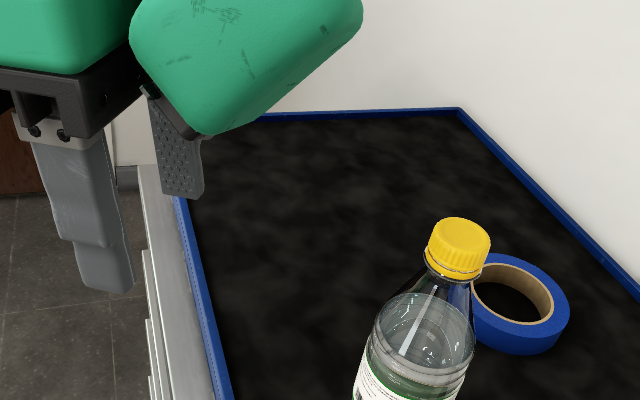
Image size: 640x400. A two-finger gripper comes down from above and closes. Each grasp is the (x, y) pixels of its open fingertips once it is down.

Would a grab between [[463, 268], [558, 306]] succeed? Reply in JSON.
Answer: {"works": false, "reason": "finger_hits_object"}

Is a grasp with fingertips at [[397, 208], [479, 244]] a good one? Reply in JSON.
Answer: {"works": false, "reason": "misses"}

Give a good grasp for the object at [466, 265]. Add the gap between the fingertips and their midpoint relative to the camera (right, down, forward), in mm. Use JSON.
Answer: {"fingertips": [[401, 257], [494, 294]], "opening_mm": 54, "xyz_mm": [72, 43, 327]}

